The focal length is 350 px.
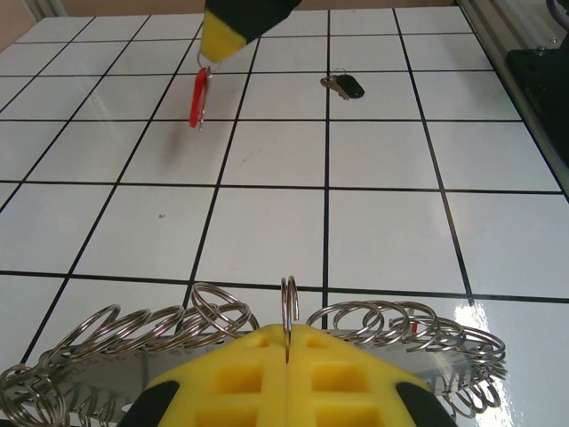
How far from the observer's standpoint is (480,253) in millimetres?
264

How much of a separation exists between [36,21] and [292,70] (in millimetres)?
531

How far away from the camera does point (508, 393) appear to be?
0.669 ft

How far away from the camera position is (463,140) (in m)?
0.34

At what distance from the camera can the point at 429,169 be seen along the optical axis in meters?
0.32

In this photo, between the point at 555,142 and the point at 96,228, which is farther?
the point at 555,142

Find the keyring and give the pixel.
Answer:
[213,312]

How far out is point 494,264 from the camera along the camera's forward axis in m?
0.26

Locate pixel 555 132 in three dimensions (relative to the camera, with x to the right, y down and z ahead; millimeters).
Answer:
(261, -79, 333)

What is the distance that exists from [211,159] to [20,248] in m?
0.18

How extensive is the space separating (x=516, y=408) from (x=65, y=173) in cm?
41.2

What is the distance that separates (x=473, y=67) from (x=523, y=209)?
0.23 m

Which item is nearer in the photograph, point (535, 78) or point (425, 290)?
point (425, 290)

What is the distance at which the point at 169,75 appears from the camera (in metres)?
0.46

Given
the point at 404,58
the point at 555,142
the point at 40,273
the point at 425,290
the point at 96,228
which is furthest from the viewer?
the point at 404,58

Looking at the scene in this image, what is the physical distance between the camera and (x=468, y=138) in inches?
13.64

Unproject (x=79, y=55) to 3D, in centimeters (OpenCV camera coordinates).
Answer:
(-30.0, -23.6, 51.4)

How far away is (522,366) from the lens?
0.21m
